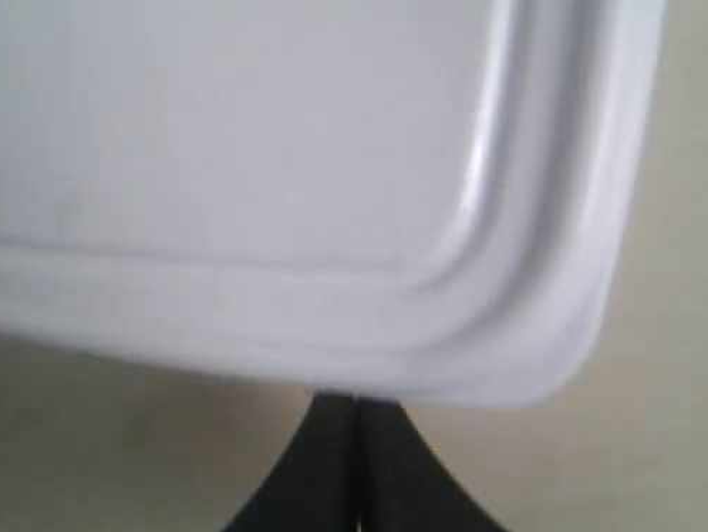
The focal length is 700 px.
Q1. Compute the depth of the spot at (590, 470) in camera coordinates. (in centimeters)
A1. ~14.5 cm

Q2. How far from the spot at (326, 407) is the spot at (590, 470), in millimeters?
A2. ~67 mm

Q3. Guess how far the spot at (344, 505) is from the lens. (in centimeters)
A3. ~8.5 cm

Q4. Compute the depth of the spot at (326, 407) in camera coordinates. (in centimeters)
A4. ~10.8 cm

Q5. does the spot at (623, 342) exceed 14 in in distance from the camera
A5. no

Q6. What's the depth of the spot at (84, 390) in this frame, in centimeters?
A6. ~21.1 cm

